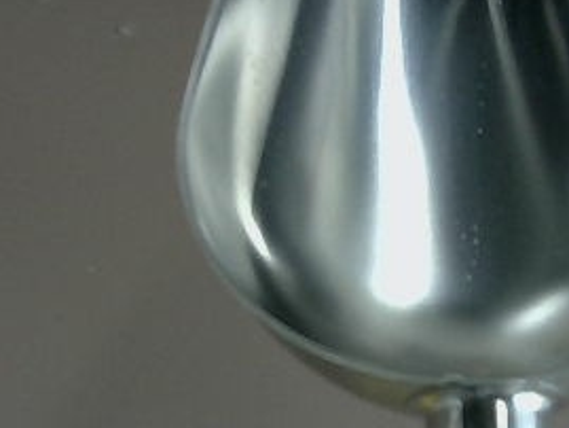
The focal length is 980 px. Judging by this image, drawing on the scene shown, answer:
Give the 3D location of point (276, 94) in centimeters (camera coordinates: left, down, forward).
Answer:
(0.1, -1.9, 16.0)

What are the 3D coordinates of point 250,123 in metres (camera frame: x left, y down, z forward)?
(0.005, -0.014, 0.159)

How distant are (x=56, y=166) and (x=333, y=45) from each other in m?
0.246

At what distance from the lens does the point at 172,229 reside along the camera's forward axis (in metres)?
0.378

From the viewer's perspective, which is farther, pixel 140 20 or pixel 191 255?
pixel 140 20

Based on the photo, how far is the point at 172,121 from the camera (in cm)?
38.9

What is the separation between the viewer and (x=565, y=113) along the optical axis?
0.155m

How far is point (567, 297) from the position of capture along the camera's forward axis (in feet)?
0.487

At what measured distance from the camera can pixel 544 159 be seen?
6.06 inches

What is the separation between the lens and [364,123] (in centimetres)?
15.8

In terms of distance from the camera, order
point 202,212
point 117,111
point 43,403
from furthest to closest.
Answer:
point 117,111
point 43,403
point 202,212

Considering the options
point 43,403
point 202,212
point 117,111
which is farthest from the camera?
point 117,111

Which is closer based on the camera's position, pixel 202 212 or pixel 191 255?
pixel 202 212

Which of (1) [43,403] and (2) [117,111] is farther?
(2) [117,111]

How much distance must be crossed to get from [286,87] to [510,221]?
4.2cm

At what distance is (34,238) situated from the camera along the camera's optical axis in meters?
0.382

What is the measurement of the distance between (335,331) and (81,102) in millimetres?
267

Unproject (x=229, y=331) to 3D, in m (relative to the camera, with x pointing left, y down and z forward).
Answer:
(0.020, 0.044, 0.365)

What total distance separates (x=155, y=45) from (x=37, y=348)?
0.410 ft

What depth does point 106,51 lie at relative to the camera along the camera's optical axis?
39.9cm

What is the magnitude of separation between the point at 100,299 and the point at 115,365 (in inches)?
1.00

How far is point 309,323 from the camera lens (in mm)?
150
